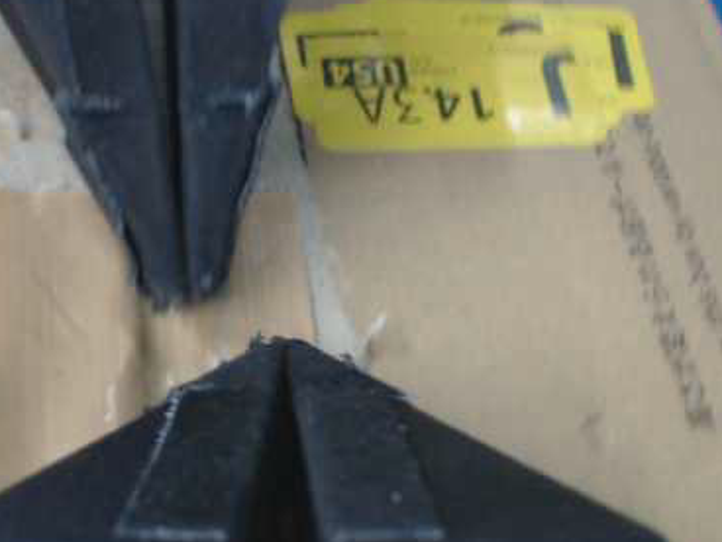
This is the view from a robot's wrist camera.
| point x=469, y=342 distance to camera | 7.2 inches |
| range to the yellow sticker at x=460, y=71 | 8.5 inches |
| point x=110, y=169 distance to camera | 6.4 inches |
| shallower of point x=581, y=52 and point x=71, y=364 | point x=71, y=364 |
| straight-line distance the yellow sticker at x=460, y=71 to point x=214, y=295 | 2.5 inches |
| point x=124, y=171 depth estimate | 6.4 inches |
